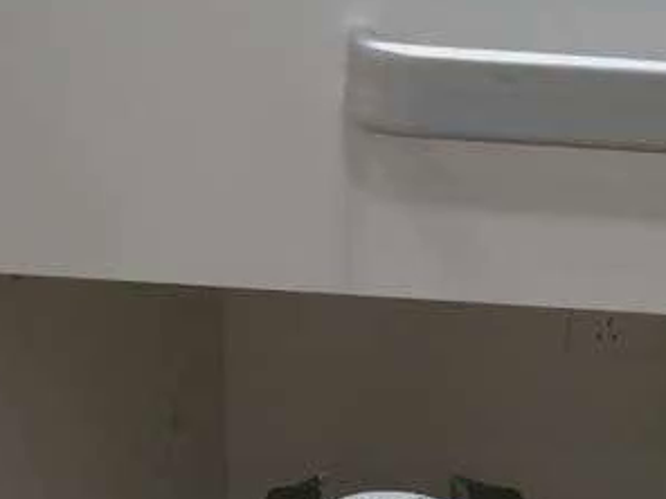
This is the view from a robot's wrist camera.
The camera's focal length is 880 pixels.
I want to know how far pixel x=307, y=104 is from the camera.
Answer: It's about 20.3 cm away.
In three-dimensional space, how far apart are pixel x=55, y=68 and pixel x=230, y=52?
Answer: ~4.0 cm
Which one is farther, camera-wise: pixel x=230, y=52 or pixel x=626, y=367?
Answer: The more distant is pixel x=626, y=367.
